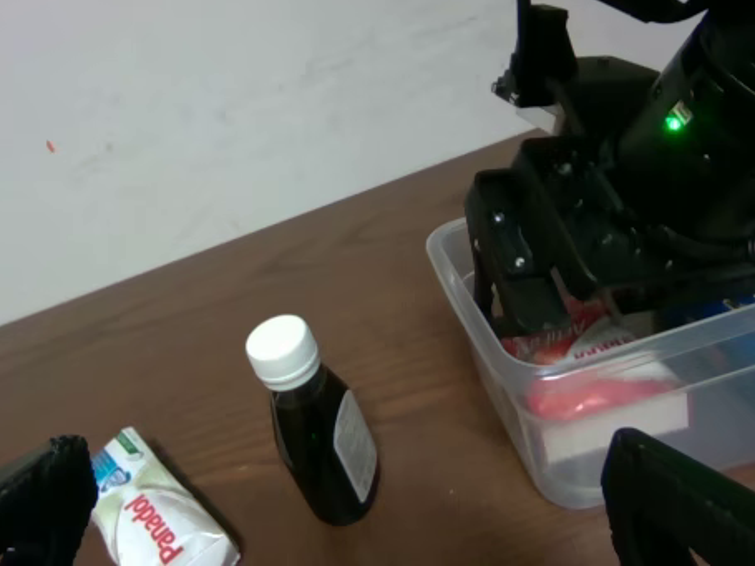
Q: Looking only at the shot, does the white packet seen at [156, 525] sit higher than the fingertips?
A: no
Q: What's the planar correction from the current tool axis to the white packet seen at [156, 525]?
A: left by 9.2 cm, then down by 16.8 cm
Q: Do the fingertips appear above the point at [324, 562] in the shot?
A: yes
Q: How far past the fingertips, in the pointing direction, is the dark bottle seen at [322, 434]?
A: about 12.0 cm
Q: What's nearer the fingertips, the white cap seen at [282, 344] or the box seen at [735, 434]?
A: the white cap
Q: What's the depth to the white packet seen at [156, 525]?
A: about 27.6 cm
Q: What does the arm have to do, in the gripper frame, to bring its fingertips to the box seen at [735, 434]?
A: right by 17.1 cm, then down by 9.1 cm, then forward by 10.3 cm
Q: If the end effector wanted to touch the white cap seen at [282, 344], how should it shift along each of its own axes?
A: left by 2.3 cm, then down by 6.2 cm, then forward by 12.7 cm
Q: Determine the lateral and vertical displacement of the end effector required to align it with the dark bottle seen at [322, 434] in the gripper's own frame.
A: left by 0.5 cm, then down by 10.7 cm
